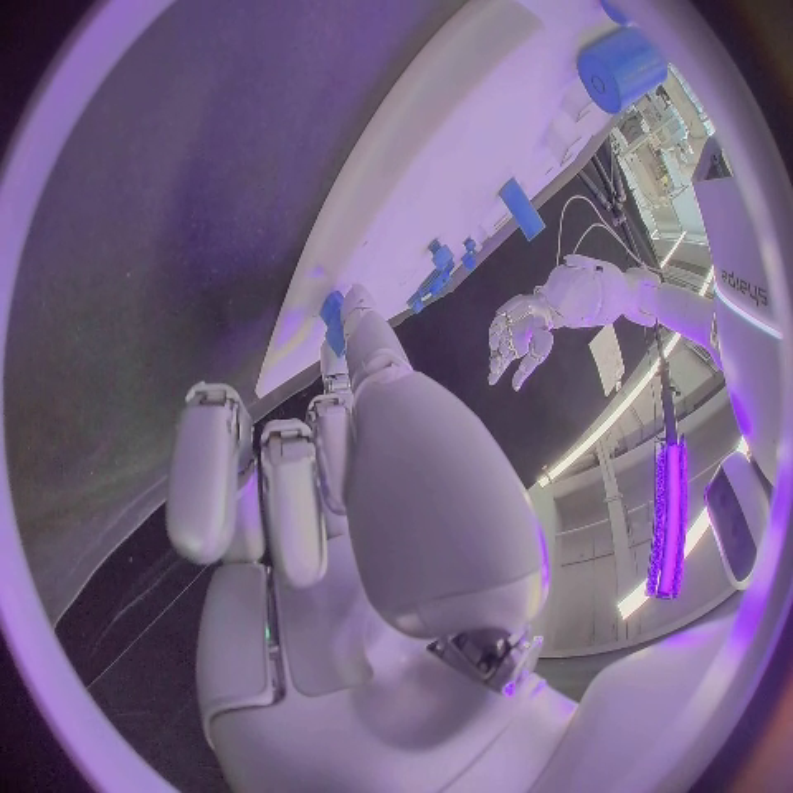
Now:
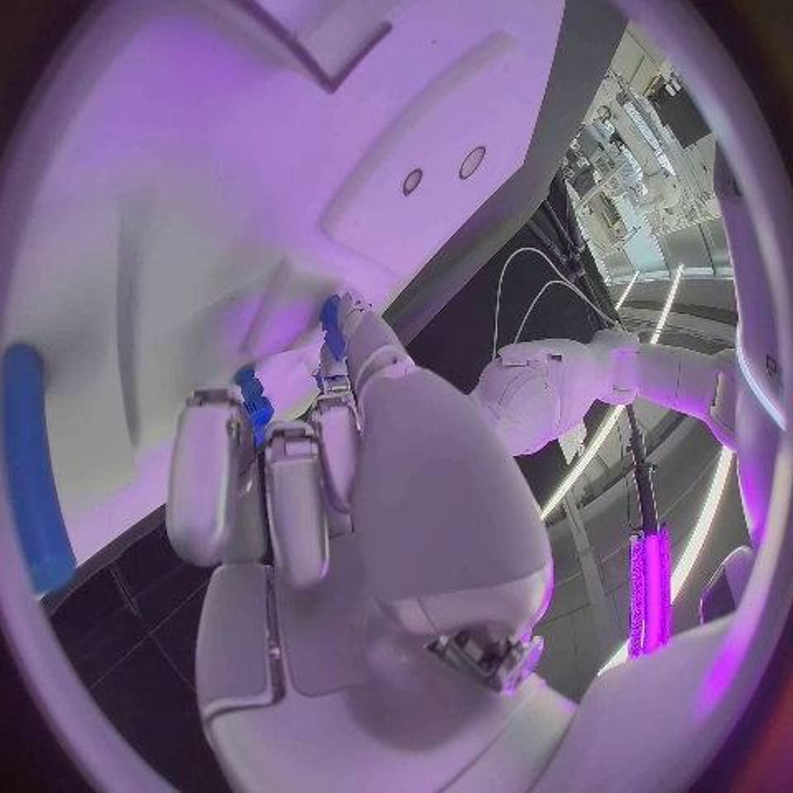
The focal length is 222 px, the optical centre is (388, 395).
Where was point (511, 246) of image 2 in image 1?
[564, 194]
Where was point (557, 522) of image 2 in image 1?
[590, 469]
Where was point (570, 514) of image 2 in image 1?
[603, 461]
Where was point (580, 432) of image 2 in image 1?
[618, 366]
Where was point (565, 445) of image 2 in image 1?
[604, 378]
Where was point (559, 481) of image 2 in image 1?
[597, 412]
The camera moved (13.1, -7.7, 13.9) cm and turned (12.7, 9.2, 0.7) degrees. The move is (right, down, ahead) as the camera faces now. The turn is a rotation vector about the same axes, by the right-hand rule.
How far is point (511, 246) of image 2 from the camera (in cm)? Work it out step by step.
In image 1: (564, 194)
Lens distortion: too large to triangulate
Depth ~ 53.2 cm
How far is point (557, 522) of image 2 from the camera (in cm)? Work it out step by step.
In image 1: (590, 469)
Lens distortion: too large to triangulate
Depth ~ 233.2 cm
